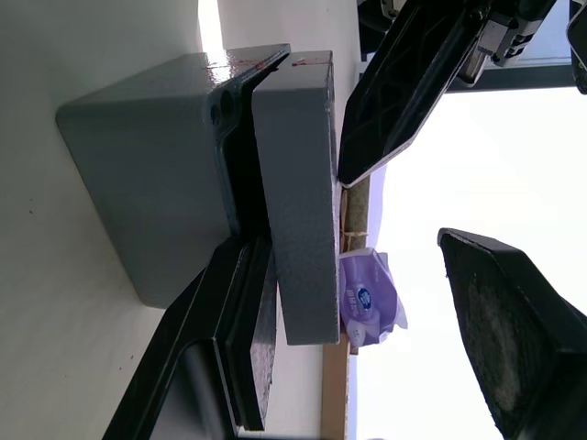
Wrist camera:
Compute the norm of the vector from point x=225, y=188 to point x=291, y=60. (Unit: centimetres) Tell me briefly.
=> I'd say 6.0 cm.
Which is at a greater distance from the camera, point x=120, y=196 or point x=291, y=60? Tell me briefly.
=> My answer is point x=291, y=60.
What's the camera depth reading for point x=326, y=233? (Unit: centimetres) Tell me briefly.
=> Around 8.4 cm.
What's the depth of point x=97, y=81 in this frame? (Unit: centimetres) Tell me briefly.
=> Roughly 9.0 cm from the viewpoint.
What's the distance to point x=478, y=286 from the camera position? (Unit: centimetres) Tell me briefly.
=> Roughly 7.8 cm.
